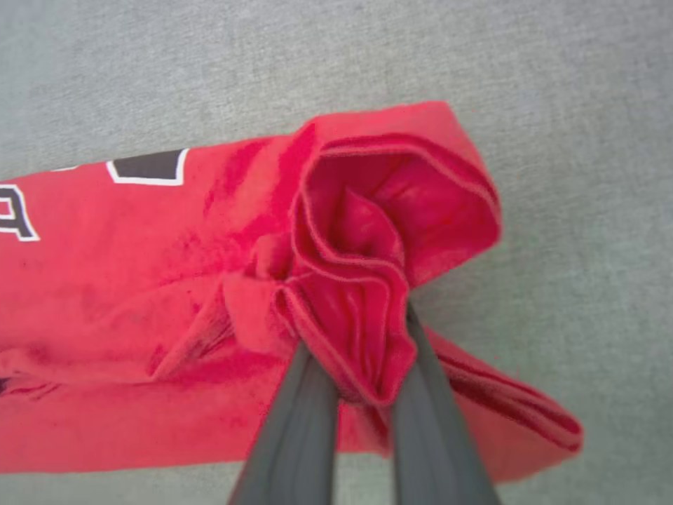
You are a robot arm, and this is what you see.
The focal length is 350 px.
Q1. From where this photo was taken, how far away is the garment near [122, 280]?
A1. 15.8 centimetres.

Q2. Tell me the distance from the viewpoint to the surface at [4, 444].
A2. 18.3 centimetres.

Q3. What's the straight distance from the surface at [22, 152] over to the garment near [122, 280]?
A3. 10.1 centimetres.

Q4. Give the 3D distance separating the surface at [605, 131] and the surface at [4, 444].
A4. 31.7 centimetres.

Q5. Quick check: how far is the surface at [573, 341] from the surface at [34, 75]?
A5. 29.3 centimetres.

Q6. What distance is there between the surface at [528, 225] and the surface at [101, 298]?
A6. 18.5 centimetres.

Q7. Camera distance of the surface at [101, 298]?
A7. 16.1 centimetres.

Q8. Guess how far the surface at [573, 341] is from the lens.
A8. 11.7 centimetres.

